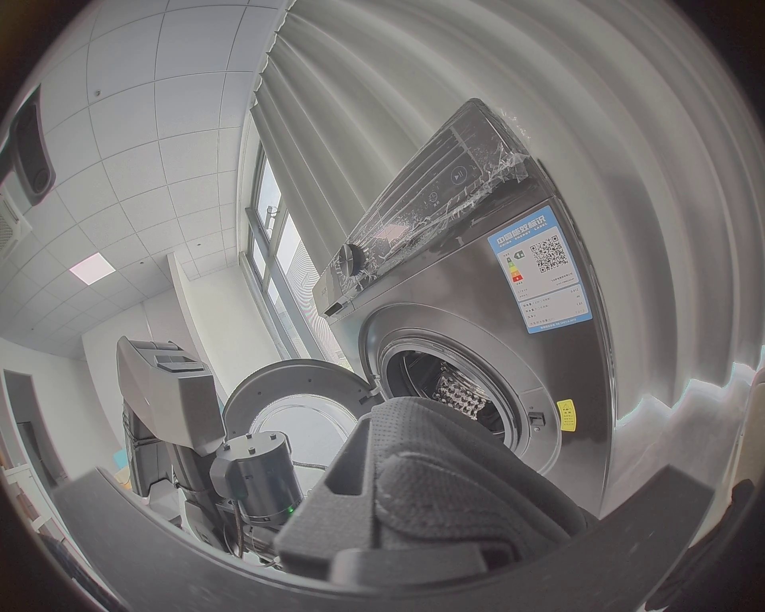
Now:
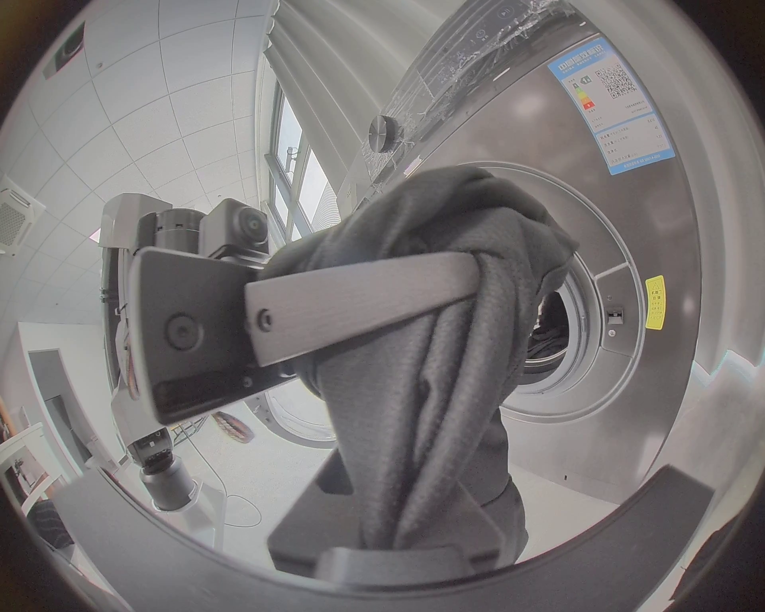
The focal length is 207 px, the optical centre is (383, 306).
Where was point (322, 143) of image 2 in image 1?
[300, 211]
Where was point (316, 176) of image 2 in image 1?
[292, 234]
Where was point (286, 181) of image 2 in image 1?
[265, 236]
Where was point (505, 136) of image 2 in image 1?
[447, 291]
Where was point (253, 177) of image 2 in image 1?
[233, 229]
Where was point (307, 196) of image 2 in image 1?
[283, 250]
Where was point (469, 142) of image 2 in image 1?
[419, 289]
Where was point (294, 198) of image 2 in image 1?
[272, 253]
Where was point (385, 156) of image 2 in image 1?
[352, 278]
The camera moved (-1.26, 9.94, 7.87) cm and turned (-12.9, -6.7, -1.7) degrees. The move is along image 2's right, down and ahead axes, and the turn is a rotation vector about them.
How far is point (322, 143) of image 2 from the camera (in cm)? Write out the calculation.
Same point in image 1: (300, 211)
Lens distortion: too large to triangulate
Depth ≈ 99.9 cm
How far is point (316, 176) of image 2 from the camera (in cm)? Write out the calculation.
Same point in image 1: (292, 234)
Lens distortion: too large to triangulate
Depth ≈ 187.2 cm
